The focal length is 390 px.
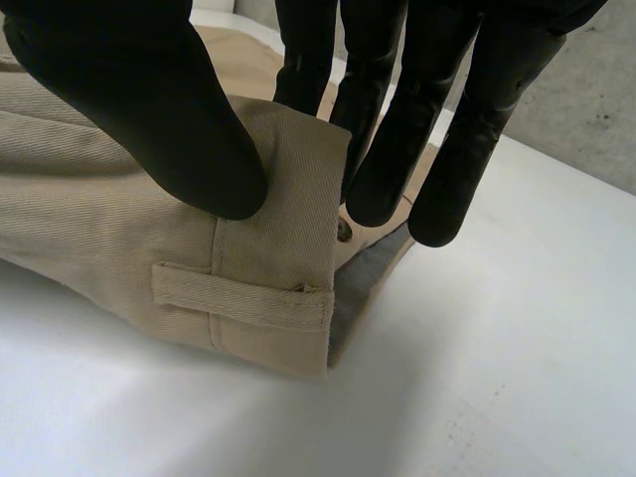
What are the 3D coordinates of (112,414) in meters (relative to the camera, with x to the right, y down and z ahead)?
(-0.069, 0.061, 0.132)

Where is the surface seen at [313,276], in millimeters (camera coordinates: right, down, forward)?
(0, 12, 118)

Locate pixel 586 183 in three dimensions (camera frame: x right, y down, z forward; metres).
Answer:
(0.367, -0.070, 0.523)

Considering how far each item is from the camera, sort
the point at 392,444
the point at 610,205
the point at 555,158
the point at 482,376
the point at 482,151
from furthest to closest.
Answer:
1. the point at 555,158
2. the point at 610,205
3. the point at 482,376
4. the point at 392,444
5. the point at 482,151

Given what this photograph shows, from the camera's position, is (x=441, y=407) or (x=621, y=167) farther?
(x=621, y=167)

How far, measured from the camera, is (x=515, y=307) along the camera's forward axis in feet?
0.782

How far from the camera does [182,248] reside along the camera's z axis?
0.411ft

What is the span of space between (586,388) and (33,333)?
0.838 ft

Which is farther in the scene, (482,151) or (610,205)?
(610,205)

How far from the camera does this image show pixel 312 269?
11.6 centimetres

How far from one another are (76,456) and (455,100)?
2.233 ft

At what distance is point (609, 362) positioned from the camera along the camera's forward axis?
0.220 m

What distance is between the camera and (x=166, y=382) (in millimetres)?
145

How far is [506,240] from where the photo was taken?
307 mm

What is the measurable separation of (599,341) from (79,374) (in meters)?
0.273

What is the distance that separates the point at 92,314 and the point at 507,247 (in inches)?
10.82

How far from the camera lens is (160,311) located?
0.450 ft

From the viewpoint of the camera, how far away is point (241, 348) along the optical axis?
0.141 meters

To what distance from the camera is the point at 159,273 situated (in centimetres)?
12.8

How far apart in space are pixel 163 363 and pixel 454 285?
170mm

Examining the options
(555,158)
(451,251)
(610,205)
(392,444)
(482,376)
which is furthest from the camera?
(555,158)

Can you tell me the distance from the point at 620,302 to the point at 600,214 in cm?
19.3
